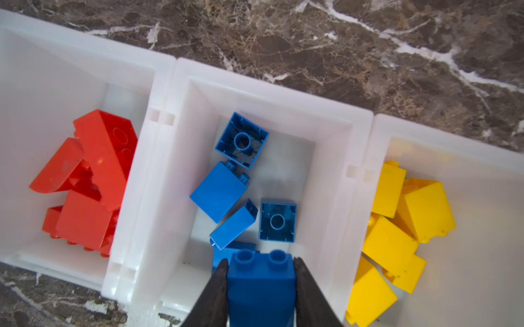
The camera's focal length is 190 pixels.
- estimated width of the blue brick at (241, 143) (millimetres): 33
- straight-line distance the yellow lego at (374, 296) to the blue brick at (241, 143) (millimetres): 159
